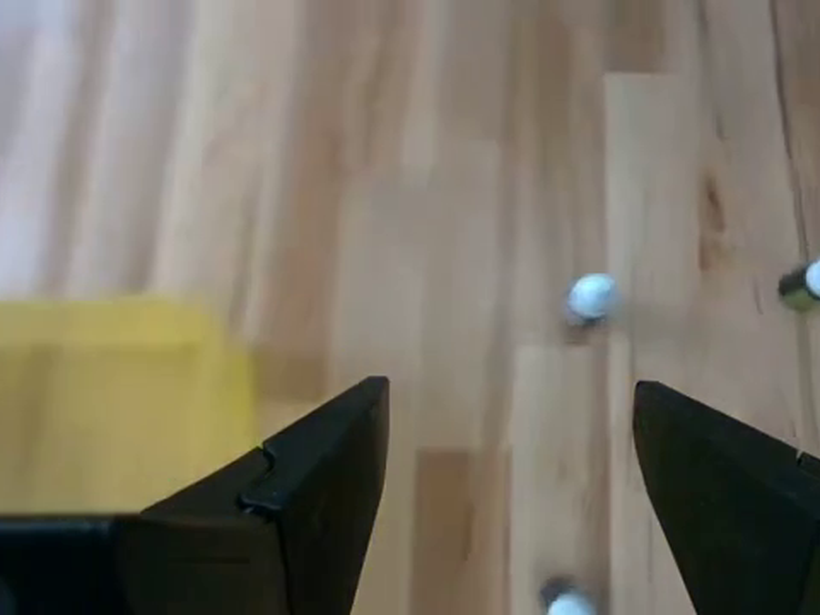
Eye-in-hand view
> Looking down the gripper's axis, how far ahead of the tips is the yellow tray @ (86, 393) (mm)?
135 mm
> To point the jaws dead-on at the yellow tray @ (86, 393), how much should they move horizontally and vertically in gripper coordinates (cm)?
19.4 cm to the left / 7.0 cm down
